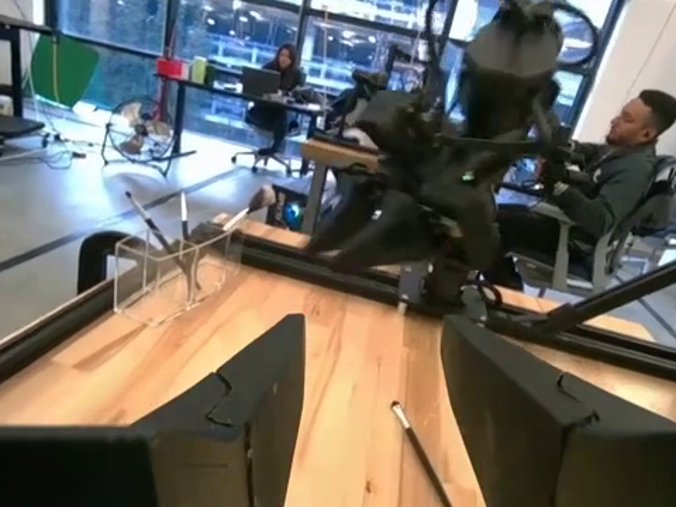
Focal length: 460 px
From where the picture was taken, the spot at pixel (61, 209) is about 278.7 centimeters away.
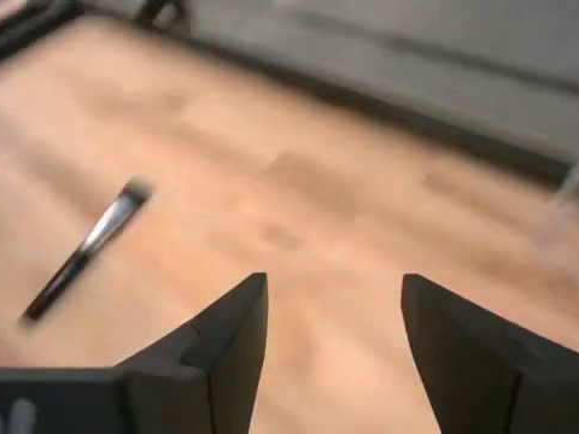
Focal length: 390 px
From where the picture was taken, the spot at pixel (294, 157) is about 34.5 centimeters away.
